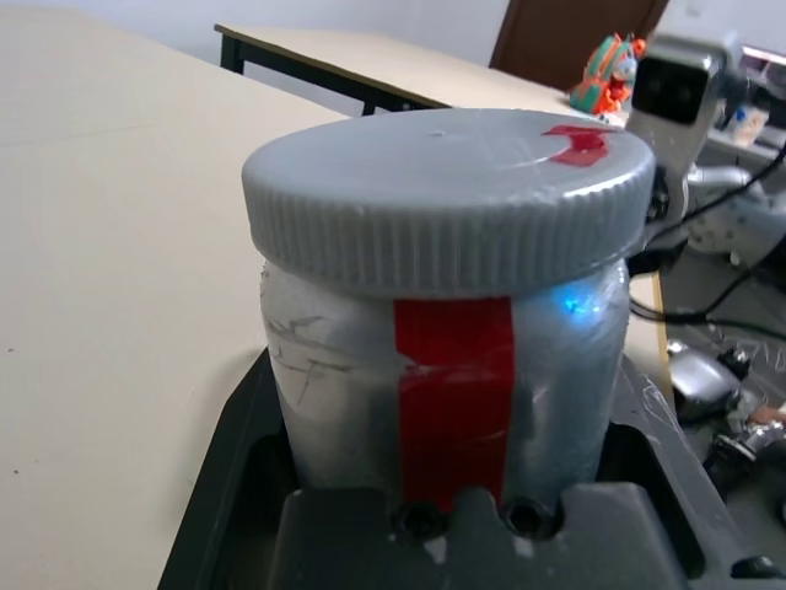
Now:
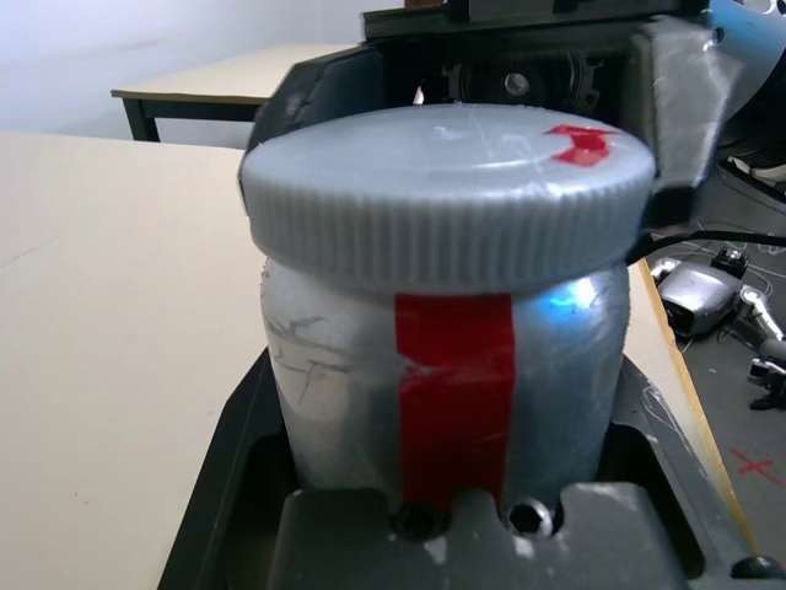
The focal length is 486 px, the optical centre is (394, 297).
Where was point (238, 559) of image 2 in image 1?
on the gripper
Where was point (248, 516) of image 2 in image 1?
on the gripper
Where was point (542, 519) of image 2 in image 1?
on the gripper
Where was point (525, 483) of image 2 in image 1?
on the gripper
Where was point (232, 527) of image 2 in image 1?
on the gripper
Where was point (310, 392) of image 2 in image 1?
on the gripper
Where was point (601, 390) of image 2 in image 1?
on the gripper
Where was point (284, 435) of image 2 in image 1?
on the gripper
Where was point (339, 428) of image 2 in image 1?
on the gripper
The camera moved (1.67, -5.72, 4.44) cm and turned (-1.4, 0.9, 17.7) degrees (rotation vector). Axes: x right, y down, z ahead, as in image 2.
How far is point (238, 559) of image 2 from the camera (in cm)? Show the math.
Same point in image 1: it moves with the camera, so can't triangulate
Estimated depth: about 6.9 cm
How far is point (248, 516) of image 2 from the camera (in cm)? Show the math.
Same point in image 1: it moves with the camera, so can't triangulate
Estimated depth: about 7.4 cm
